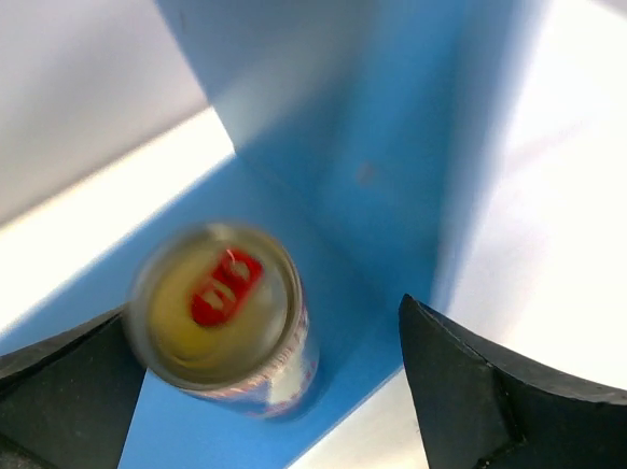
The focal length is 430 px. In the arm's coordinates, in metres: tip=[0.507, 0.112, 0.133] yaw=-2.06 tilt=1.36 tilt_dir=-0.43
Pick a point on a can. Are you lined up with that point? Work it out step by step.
Can: pixel (219, 316)
Where the gripper would land if lowered vertically: (275, 308)
Offset right in the picture ≈ -0.009 m
Offset up in the picture ≈ -0.011 m
Picture right, in the arm's axes = (cos(yaw), sin(yaw)) = (cos(-2.06), sin(-2.06)) = (-0.470, -0.883)
Picture up, in the arm's axes = (-sin(yaw), cos(yaw)) = (0.883, -0.470)
Move = offset right × picture right + offset up × picture up = -0.009 × (-0.470, -0.883) + (-0.011) × (0.883, -0.470) = (-0.005, 0.013) m
Target = tip + move = (0.507, 0.112) + (-0.005, 0.013) = (0.502, 0.125) m
Length of the move = √((-0.005)² + 0.013²) = 0.014 m
Lined up (within 0.02 m)? 0.014 < 0.02, so yes
